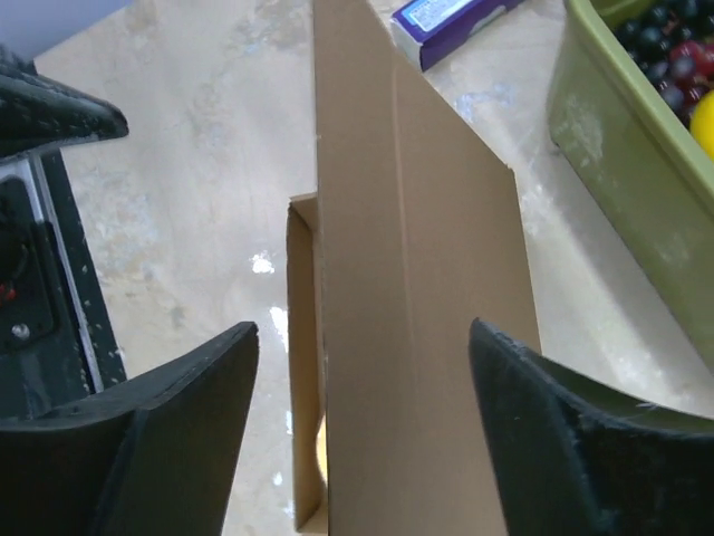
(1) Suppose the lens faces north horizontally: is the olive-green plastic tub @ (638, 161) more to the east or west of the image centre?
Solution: East.
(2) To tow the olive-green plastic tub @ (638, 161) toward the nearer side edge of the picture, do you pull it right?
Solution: Yes.
